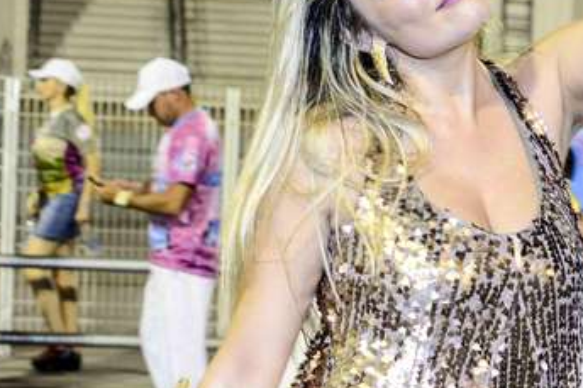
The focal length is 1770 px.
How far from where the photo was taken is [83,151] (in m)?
10.7

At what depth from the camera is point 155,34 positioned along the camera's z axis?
843 inches

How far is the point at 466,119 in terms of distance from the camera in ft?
8.51

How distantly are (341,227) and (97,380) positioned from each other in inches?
339

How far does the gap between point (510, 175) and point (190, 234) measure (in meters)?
5.53

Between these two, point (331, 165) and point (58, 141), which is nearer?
point (331, 165)

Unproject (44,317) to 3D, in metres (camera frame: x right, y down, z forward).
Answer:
(-1.54, 0.78, 11.16)

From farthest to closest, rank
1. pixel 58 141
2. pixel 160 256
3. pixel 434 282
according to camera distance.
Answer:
pixel 58 141 → pixel 160 256 → pixel 434 282

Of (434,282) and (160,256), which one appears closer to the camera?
(434,282)

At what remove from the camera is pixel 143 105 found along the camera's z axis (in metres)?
8.39

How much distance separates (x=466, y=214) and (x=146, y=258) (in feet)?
31.1

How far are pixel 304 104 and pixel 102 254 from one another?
371 inches

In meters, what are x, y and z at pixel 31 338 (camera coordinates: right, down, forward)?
(-1.55, 0.86, 10.64)

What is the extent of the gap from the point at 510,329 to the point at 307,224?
0.32m

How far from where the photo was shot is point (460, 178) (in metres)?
2.49

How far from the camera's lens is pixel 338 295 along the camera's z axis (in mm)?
2460

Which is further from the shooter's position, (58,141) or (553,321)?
(58,141)

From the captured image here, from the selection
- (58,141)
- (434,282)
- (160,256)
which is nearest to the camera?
(434,282)

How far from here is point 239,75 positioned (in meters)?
21.1

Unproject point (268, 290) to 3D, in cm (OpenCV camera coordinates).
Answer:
(-3, 13, 245)

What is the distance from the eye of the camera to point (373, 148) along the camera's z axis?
2.48 meters

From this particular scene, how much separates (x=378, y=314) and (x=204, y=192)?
5.69 metres

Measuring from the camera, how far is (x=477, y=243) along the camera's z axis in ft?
7.92
